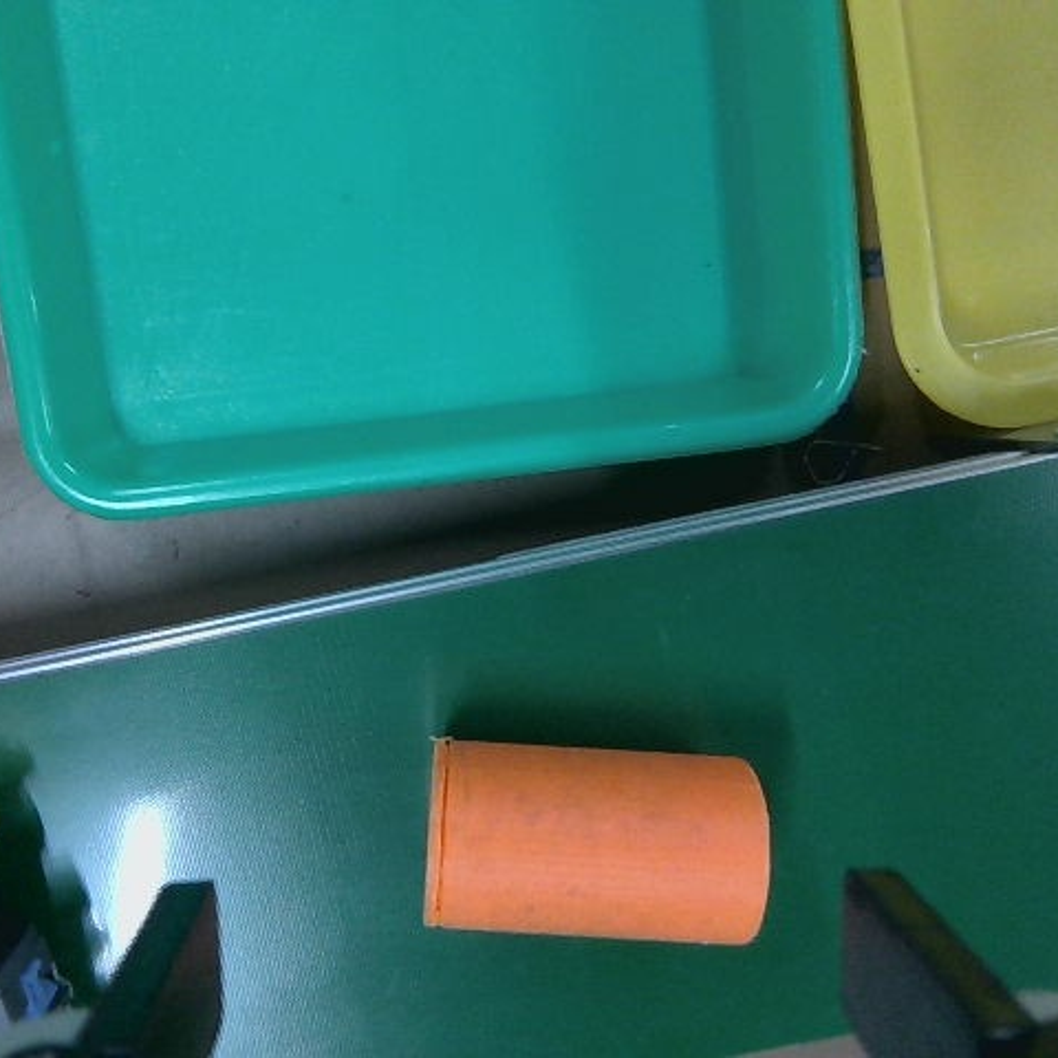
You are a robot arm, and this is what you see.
Q1. How wide is the orange cylinder seen at (571,843), so I know how far to open the claw? (Unit: mm)
A1. Close to 45 millimetres.

Q2. What is the longest measurement of the orange cylinder seen at (571,843)? (Unit: mm)
A2. I'd put the orange cylinder seen at (571,843) at 82 millimetres.

Q3. Checking: how far is the orange cylinder seen at (571,843) from my camera right now? (Unit: mm)
A3. 250 millimetres or so.

